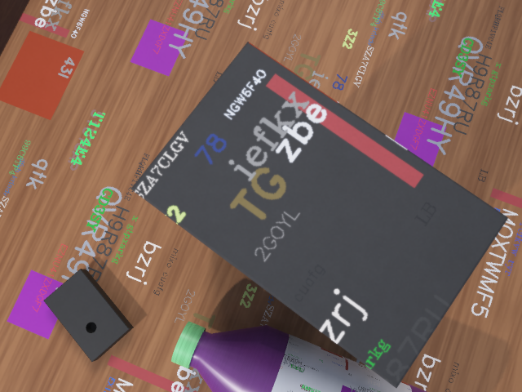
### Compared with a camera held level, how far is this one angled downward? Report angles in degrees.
79

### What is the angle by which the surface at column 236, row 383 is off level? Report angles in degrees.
32

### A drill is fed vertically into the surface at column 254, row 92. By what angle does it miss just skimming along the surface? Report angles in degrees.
90

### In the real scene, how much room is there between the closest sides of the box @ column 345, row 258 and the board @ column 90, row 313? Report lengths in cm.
8.7

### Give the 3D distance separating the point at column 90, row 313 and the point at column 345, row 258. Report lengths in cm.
27.8

